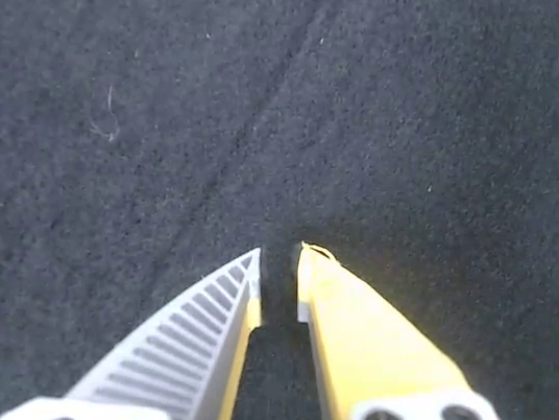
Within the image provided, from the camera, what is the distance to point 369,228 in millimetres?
136

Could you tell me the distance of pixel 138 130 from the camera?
125mm

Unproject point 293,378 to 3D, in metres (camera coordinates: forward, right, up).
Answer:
(0.139, 0.004, -0.048)

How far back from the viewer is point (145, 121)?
12.5 centimetres

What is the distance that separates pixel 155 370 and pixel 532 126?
0.123 meters

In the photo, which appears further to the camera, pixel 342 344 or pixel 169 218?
pixel 169 218

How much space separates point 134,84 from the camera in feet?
0.404

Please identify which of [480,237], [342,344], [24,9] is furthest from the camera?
[480,237]

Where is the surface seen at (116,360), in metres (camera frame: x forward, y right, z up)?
(0.090, -0.030, -0.028)

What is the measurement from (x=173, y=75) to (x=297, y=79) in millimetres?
33

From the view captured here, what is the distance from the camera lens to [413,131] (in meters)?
0.135

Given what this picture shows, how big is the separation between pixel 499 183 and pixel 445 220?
2.0cm

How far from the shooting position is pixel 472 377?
14.7 cm

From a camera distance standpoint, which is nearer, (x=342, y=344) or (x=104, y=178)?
(x=342, y=344)

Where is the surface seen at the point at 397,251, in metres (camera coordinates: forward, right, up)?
(0.138, 0.035, -0.012)

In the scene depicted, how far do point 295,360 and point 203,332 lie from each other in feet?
0.159

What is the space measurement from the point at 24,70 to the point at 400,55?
0.326 ft

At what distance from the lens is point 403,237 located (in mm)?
138

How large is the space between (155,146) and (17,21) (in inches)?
1.77

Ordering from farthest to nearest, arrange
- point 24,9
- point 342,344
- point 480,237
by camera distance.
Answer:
1. point 480,237
2. point 24,9
3. point 342,344

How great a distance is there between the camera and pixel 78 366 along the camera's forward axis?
0.428 feet

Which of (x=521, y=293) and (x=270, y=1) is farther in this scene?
(x=521, y=293)

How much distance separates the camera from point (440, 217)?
5.46 inches
